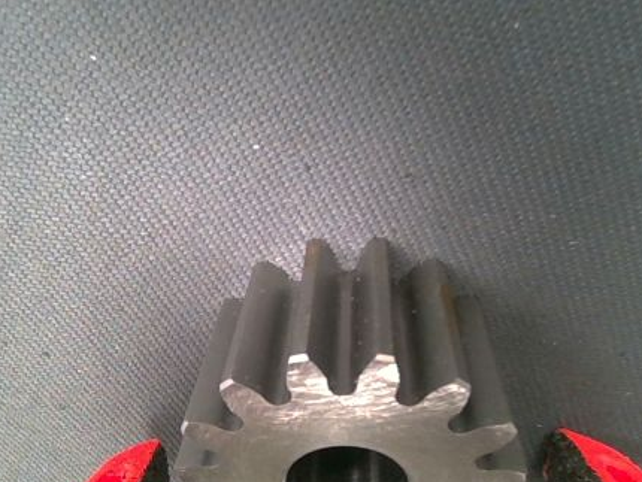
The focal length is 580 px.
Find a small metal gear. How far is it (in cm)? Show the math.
Position in the image: (350, 432)
Endpoints: (176, 463), (495, 367)
Size in the image = sqrt((495 - 176)^2 + (463 - 367)^2) = 333 px
Actual size: about 4.2 cm
Depth = focal length * actual size / size in the image = 580 * 4.2 / 333 = 7.3 cm
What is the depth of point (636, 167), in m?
0.065
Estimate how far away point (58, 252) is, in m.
0.078
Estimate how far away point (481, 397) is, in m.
0.068
